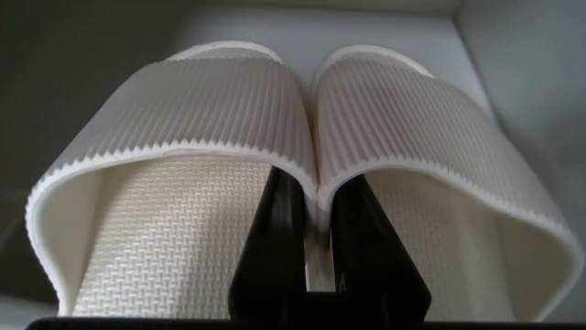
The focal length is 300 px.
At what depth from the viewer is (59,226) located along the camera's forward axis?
118mm

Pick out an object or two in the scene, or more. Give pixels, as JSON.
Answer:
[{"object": "white slippers", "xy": [184, 119]}]

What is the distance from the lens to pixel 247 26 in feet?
0.886
